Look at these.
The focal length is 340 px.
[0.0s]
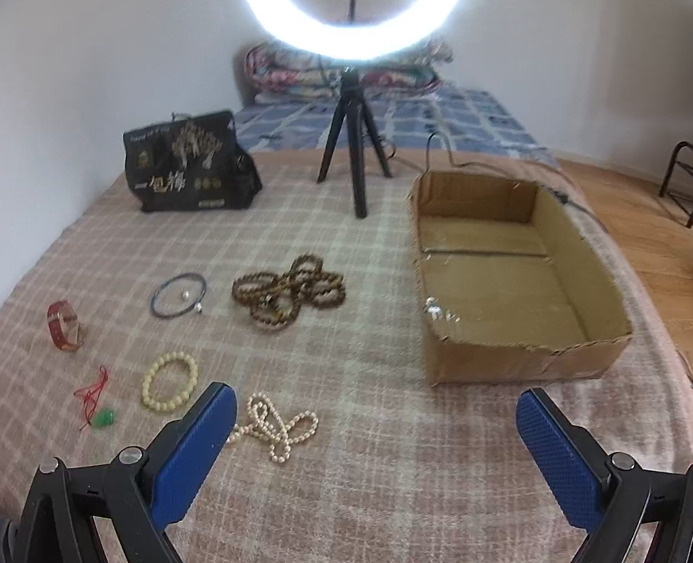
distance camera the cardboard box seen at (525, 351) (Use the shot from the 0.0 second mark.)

7.6 inches

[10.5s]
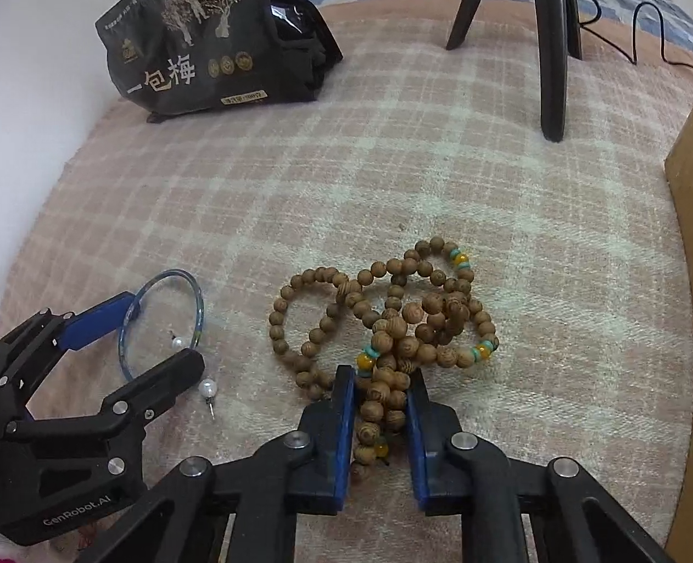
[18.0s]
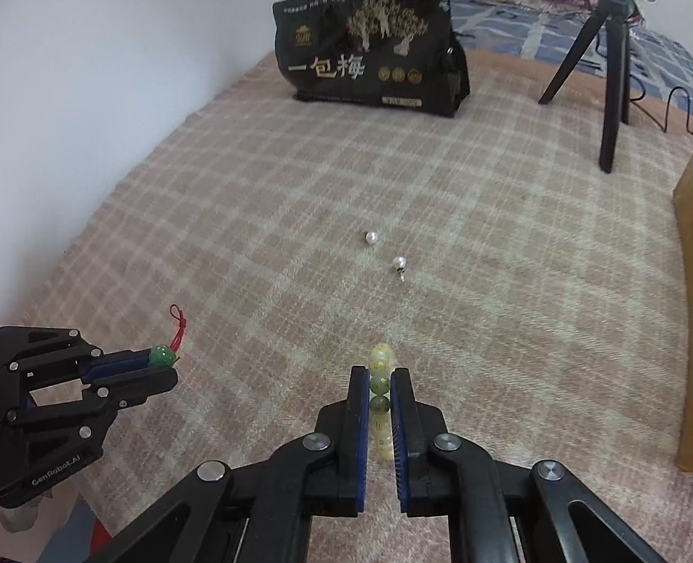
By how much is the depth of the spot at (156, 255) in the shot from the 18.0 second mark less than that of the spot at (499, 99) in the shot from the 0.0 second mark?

43.4 inches

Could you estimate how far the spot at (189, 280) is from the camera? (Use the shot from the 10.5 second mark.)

7.0 inches

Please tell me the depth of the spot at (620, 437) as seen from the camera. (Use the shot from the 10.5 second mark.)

3.5 inches

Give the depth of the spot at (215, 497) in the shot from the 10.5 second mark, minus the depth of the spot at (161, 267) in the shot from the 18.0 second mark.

-9.1 inches

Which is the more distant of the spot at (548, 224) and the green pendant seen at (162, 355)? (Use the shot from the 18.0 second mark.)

the spot at (548, 224)

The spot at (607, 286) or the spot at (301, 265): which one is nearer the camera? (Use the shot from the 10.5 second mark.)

the spot at (607, 286)

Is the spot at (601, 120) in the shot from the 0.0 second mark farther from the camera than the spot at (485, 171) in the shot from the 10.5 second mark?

yes

